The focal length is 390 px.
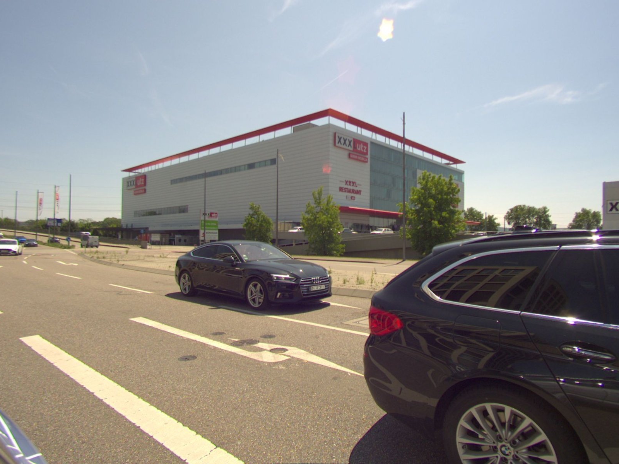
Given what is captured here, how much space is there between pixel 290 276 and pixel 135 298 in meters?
4.41

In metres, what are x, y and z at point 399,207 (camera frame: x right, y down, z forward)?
(8.48, -2.27, 36.13)

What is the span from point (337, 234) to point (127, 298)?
34.9 metres

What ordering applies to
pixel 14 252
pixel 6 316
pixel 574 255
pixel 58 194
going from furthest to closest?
pixel 58 194, pixel 14 252, pixel 6 316, pixel 574 255

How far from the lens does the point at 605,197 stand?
99.6ft

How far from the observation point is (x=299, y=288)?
24.8 ft

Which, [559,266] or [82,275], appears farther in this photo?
[82,275]

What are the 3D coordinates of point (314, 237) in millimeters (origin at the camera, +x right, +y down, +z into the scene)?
(616, 582, 43736)

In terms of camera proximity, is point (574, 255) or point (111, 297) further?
point (111, 297)

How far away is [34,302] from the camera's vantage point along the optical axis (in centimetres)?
878

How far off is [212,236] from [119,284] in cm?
4499

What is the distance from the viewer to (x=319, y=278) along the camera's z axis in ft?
26.2

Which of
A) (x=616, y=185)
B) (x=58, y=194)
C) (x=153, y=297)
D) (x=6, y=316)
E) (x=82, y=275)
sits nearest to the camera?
(x=6, y=316)

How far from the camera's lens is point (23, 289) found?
11.2 m

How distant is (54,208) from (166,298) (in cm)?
7922

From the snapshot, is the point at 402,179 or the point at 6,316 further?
the point at 402,179

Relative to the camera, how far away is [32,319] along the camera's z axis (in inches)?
278

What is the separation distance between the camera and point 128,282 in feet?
43.5

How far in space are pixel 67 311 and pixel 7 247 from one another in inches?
1381

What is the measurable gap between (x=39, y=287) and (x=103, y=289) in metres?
2.43

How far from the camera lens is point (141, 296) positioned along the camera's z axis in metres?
9.78

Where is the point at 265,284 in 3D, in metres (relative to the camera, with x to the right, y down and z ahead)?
(-0.87, 1.00, 7.63)

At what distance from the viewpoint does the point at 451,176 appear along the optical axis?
33594 millimetres
